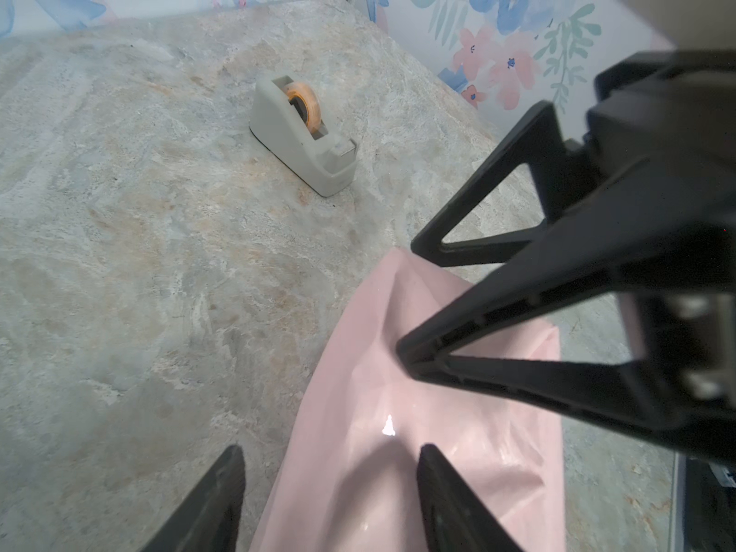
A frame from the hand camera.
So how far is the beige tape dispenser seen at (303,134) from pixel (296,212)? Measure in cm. My estimate is 7.1 cm.
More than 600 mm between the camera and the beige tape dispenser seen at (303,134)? no
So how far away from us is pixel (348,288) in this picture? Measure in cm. 27.8 cm or so.
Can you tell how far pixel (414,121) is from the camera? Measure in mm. Pixel (414,121) sits about 453 mm away.
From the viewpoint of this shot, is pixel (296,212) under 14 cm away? no
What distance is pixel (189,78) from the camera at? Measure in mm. Roughly 328 mm from the viewpoint.
